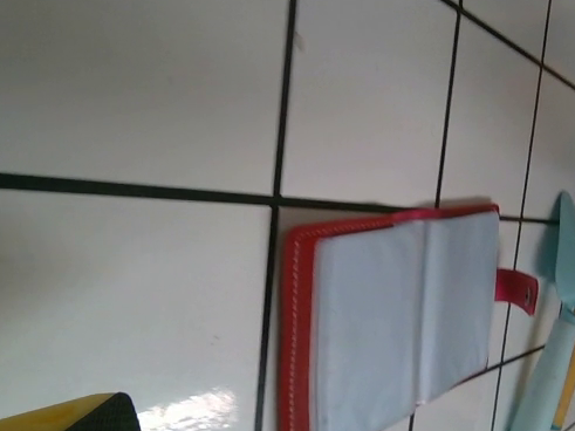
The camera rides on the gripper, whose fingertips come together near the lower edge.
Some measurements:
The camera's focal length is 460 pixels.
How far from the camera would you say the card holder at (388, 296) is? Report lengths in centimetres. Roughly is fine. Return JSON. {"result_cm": 20}
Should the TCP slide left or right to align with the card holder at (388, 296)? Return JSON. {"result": "right"}
